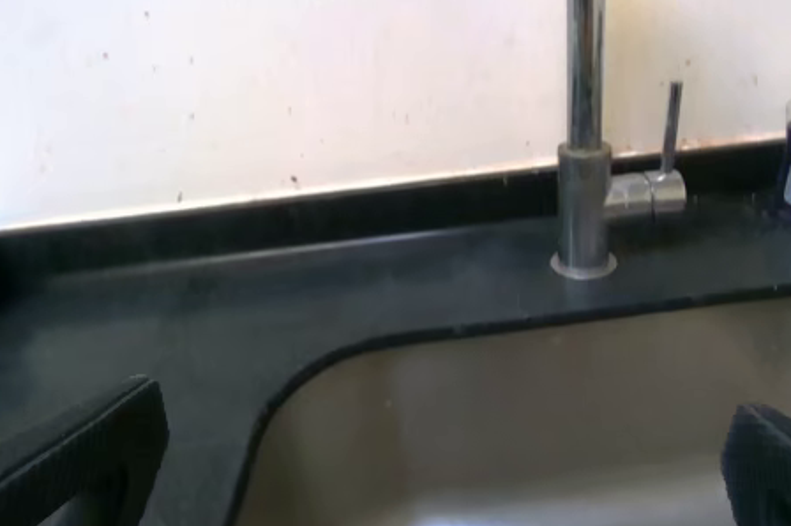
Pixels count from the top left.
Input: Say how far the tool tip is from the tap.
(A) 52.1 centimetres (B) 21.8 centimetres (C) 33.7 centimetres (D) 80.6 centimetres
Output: (C) 33.7 centimetres
